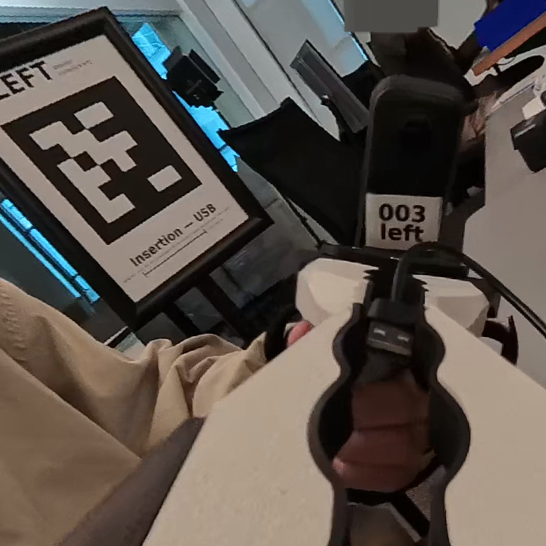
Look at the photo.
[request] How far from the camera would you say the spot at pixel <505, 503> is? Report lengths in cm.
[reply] Approx. 6.8 cm
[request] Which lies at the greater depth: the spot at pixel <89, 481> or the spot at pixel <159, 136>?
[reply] The spot at pixel <159, 136>
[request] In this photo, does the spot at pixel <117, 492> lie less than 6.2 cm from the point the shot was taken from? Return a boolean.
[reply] False
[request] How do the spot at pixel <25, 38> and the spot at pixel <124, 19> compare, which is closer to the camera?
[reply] The spot at pixel <25, 38>
